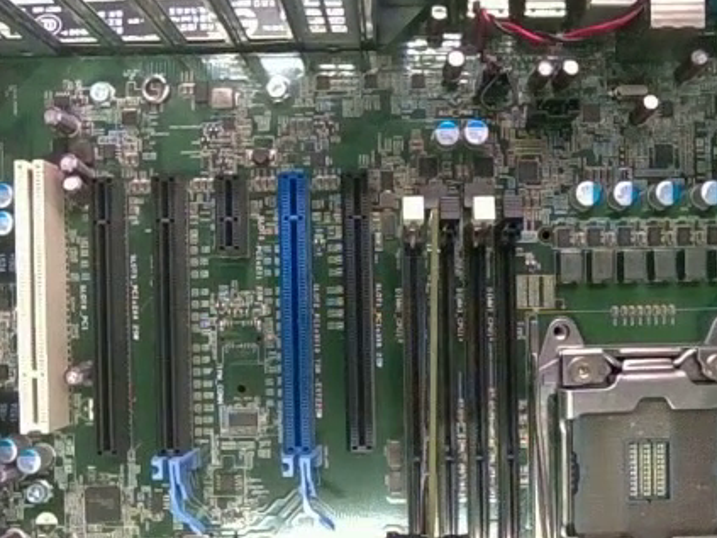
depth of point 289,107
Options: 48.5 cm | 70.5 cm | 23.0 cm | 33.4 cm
23.0 cm
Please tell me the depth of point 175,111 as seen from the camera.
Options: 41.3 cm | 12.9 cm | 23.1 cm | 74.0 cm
23.1 cm
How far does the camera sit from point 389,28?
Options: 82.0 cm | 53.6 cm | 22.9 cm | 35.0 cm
22.9 cm
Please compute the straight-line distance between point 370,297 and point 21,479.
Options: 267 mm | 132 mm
132 mm
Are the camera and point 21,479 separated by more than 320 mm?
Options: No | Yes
No
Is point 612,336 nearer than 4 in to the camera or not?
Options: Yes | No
No
